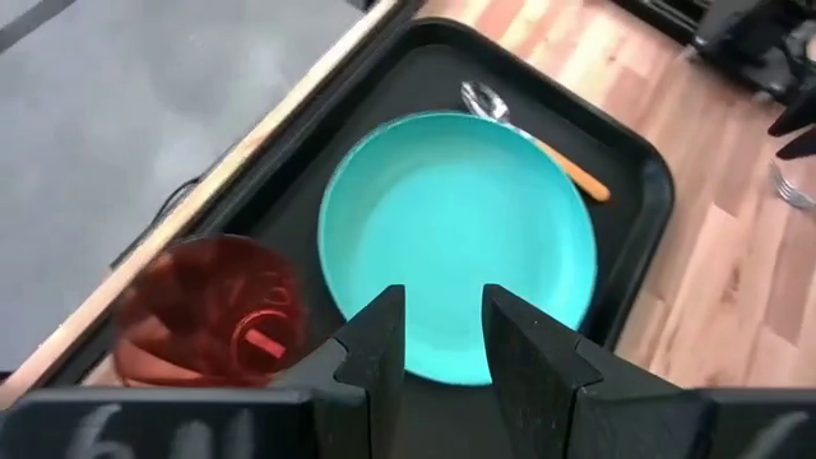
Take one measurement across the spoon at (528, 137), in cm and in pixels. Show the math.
Actual size: about 19.8 cm
Edges: (462, 85), (606, 200)
Apparent size = sqrt((606 - 462)^2 + (200 - 85)^2) = 184 px
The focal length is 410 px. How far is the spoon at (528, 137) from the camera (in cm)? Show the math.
Depth = focal length * actual size / apparent size = 410 * 19.8 / 184 = 44.1 cm
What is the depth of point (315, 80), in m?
0.419
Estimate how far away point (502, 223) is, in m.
0.413
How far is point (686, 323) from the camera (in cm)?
41.6
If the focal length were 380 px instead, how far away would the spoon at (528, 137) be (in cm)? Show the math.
Depth = focal length * actual size / apparent size = 380 * 19.8 / 184 = 40.9 cm
